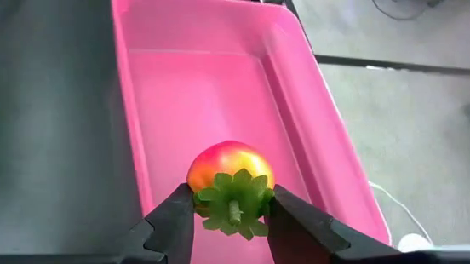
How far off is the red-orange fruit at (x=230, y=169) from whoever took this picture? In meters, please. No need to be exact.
Somewhere near 0.09 m.
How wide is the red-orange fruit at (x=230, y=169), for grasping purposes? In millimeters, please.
I'd estimate 31 mm.
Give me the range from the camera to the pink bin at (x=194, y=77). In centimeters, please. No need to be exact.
Maybe 30 cm.
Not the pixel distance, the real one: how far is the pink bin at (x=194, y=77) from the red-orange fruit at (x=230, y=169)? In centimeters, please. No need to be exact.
Roughly 22 cm.
